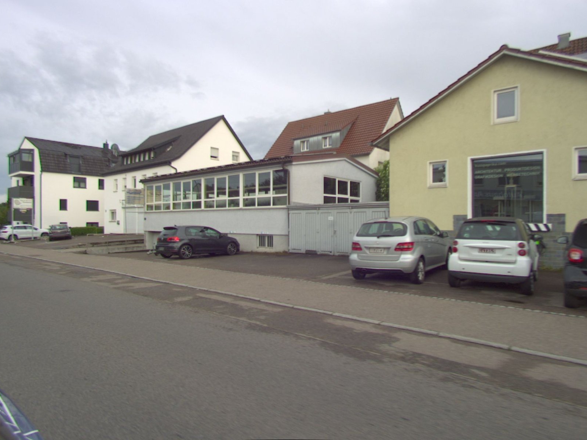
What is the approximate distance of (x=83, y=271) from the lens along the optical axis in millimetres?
13781

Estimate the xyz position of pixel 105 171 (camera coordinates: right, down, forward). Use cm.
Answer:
(-2519, -637, 4879)

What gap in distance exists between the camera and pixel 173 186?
24.0 meters

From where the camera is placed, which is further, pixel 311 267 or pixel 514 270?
pixel 311 267

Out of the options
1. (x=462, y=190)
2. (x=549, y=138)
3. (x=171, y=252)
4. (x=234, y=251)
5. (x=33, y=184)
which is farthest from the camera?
(x=33, y=184)

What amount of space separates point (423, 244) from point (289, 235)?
29.8 feet

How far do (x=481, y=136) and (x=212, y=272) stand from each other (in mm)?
9561

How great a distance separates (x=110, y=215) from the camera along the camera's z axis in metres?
41.8

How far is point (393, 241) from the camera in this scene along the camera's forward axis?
8613 millimetres

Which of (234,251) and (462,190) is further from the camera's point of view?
(234,251)

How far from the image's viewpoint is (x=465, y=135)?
1192 centimetres

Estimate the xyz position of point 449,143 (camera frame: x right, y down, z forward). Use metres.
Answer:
(5.20, -2.49, 12.22)

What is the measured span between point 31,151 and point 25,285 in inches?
1765

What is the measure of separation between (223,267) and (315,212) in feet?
15.9

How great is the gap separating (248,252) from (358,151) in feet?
45.1

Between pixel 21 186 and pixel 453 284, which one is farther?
pixel 21 186

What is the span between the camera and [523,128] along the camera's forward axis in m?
10.9

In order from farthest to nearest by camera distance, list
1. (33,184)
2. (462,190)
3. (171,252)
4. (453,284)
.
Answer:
(33,184) > (171,252) > (462,190) > (453,284)

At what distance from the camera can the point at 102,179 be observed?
4824 cm

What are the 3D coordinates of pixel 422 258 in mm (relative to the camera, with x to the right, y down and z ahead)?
(3014, 870, 8588)

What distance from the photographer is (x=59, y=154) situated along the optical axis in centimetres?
4523

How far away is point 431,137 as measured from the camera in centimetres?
1262

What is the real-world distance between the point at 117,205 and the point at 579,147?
40574 millimetres
